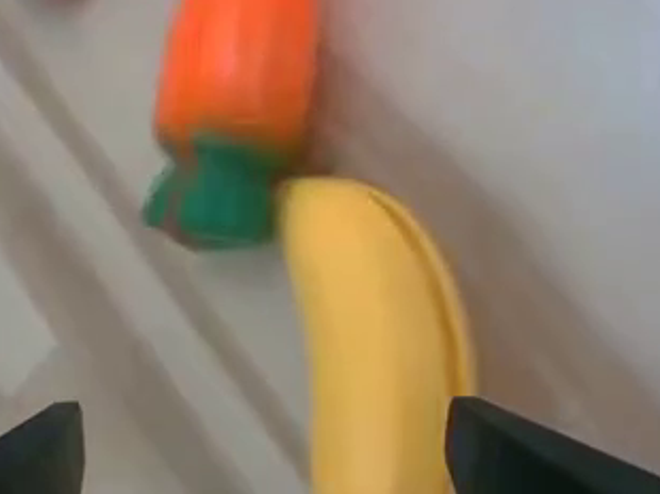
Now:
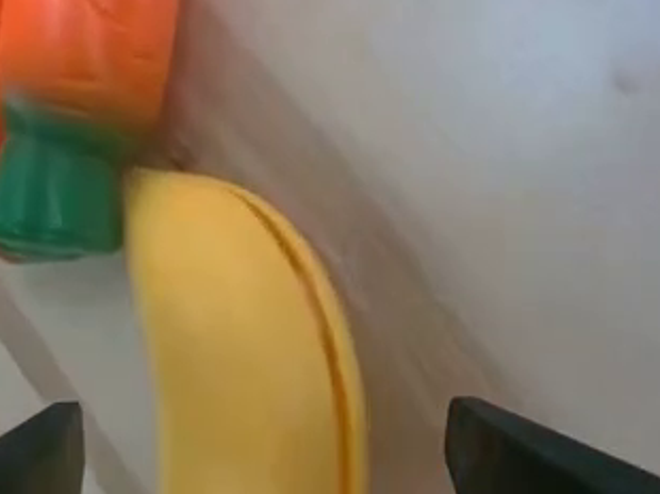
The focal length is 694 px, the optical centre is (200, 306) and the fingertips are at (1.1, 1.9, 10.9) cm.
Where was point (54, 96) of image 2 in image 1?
[225, 130]
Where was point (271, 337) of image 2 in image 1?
[393, 311]
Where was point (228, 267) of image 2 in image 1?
[360, 251]
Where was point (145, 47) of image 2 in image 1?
[292, 90]
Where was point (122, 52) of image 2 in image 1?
[275, 95]
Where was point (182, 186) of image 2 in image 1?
[323, 188]
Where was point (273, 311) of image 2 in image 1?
[396, 289]
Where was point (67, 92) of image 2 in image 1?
[234, 127]
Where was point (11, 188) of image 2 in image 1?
[196, 198]
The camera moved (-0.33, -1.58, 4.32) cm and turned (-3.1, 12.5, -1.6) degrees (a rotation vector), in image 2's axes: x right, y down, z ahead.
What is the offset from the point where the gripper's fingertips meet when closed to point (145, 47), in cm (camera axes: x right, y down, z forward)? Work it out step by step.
Same point in image 1: (292, 90)
Lens distortion: small
Corrected for the turn = (292, 90) rotated by (3.1, -12.5, 1.6) degrees = (147, 50)
Disparity in y = 50 - 47 = 3 px, too small to triangulate
Depth ~ 11.8 cm
Right of the camera = (x - centre x) * depth / focal length = (145 - 200) * 11.8 / 694 = -0.9 cm
Down from the camera = (y - centre y) * depth / focal length = (47 - 306) * 11.8 / 694 = -4.4 cm
Offset = (right, down, depth) - fingertips = (-0.9, -4.4, 11.8) - (1.1, 1.9, 10.9) = (-2.0, -6.3, 0.9) cm
Between the fingers? no
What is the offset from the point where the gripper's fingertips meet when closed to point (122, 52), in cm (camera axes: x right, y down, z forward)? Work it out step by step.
Same point in image 1: (275, 95)
Lens distortion: small
Corrected for the turn = (275, 95) rotated by (3.1, -12.5, 1.6) degrees = (129, 53)
Disparity in x = 129 - 122 = 7 px, too small to triangulate
Depth ~ 11.5 cm
Right of the camera = (x - centre x) * depth / focal length = (122 - 200) * 11.5 / 694 = -1.3 cm
Down from the camera = (y - centre y) * depth / focal length = (52 - 306) * 11.5 / 694 = -4.2 cm
Offset = (right, down, depth) - fingertips = (-1.3, -4.2, 11.5) - (1.1, 1.9, 10.9) = (-2.4, -6.1, 0.6) cm
Between the fingers? no
